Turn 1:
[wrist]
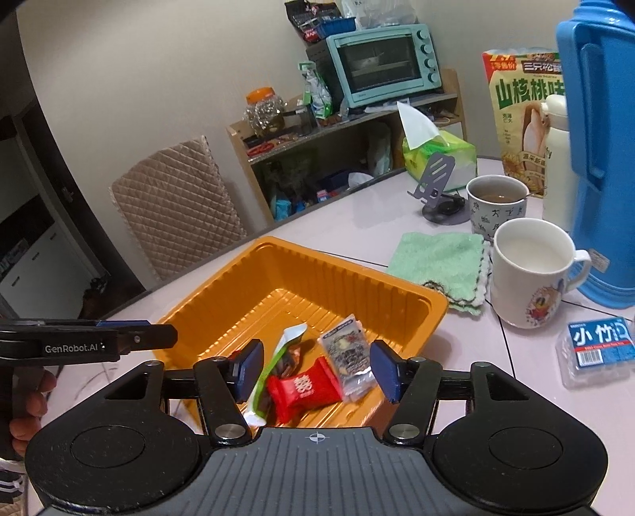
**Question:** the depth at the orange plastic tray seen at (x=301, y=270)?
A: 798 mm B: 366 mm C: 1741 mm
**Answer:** B: 366 mm

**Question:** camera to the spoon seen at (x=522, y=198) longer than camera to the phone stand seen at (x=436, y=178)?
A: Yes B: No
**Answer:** B: No

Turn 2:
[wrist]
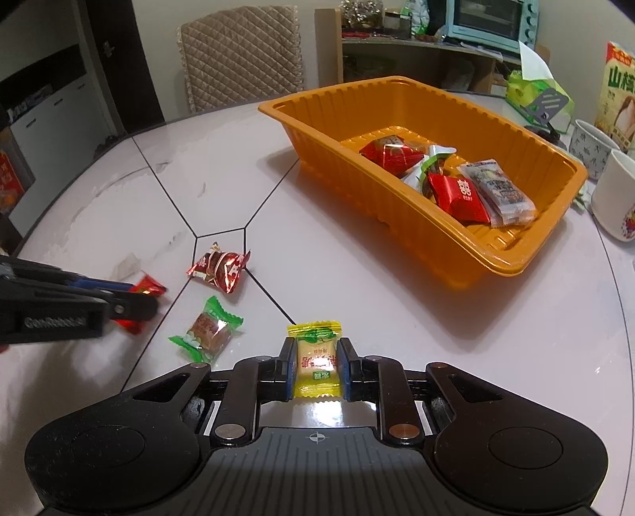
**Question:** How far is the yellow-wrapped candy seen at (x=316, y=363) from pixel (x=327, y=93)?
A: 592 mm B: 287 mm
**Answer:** B: 287 mm

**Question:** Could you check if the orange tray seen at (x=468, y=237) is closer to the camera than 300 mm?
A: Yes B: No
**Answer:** A: Yes

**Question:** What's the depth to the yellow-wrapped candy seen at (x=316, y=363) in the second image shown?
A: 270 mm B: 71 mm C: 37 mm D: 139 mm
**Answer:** D: 139 mm

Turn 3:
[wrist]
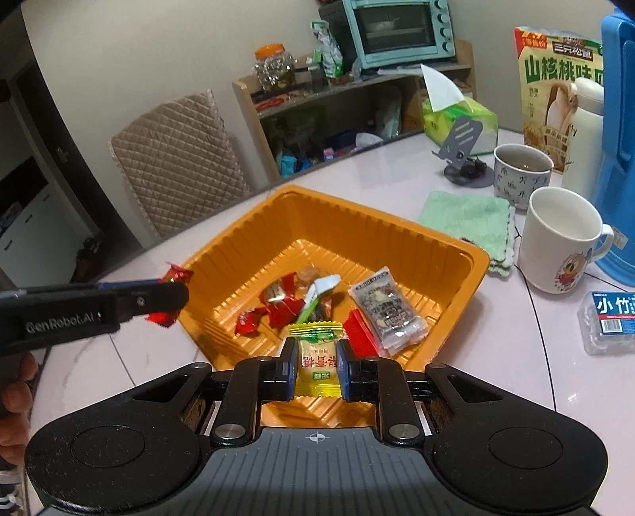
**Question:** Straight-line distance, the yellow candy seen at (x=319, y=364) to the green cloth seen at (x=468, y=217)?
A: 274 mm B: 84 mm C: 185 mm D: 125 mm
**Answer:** A: 274 mm

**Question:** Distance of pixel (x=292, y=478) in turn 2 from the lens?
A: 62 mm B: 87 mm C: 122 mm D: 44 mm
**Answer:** D: 44 mm

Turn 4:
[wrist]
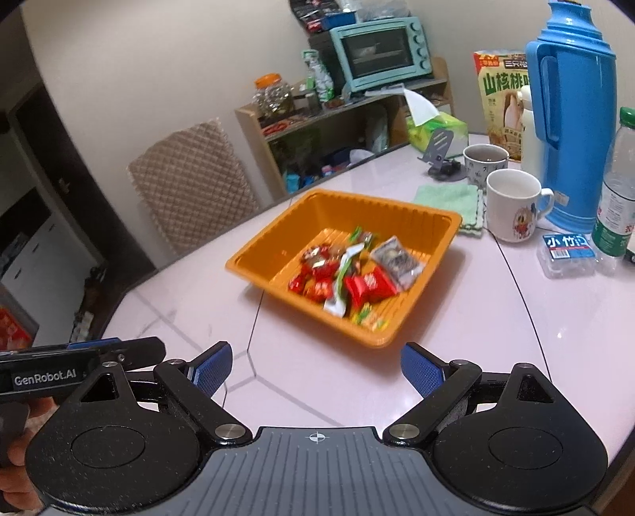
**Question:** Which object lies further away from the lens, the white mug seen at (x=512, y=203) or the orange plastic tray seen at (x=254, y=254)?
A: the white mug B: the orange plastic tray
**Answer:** B: the orange plastic tray

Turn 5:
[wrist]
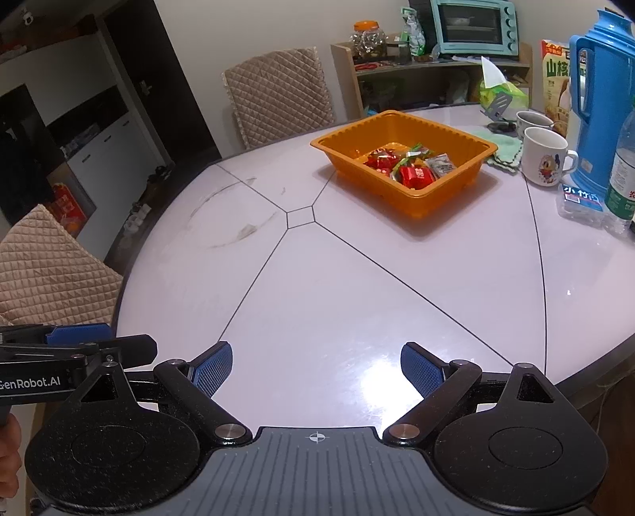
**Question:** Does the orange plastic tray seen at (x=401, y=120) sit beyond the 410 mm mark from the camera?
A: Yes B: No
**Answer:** A: Yes

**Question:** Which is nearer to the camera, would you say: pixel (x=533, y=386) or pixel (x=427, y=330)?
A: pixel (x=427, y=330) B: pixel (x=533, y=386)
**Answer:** B: pixel (x=533, y=386)

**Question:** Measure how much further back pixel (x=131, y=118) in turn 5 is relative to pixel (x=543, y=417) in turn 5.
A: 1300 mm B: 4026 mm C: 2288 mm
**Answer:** C: 2288 mm

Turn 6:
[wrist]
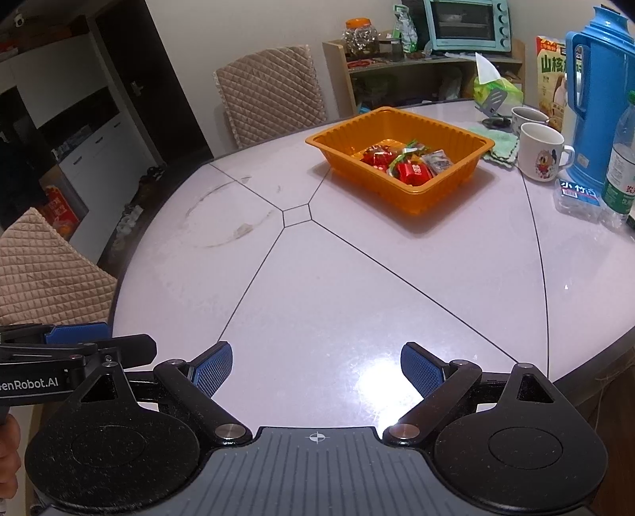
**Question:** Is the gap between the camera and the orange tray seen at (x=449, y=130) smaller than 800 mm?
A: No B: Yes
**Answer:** B: Yes

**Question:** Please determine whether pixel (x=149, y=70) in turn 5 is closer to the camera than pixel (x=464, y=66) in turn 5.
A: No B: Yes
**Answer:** A: No

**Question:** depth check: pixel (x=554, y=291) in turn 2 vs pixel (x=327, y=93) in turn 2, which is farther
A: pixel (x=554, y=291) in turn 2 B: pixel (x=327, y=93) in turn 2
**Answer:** B: pixel (x=327, y=93) in turn 2

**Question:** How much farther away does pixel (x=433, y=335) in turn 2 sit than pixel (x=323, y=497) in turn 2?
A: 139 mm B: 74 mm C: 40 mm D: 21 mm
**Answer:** A: 139 mm

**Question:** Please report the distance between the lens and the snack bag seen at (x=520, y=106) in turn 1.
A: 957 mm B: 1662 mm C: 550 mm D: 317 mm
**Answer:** D: 317 mm

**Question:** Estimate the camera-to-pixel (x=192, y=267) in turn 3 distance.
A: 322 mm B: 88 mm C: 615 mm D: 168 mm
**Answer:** A: 322 mm

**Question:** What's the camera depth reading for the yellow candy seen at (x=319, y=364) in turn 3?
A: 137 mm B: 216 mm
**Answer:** A: 137 mm

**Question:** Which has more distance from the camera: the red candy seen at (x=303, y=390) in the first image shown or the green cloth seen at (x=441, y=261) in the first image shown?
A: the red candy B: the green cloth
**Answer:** B: the green cloth

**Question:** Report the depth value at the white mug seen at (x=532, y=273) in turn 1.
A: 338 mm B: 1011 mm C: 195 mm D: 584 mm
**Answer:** C: 195 mm

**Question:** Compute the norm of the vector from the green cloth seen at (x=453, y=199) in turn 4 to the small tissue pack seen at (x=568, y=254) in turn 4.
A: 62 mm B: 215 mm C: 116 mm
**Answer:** B: 215 mm

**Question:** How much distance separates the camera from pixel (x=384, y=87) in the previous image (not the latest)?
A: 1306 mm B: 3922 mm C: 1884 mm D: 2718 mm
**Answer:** A: 1306 mm

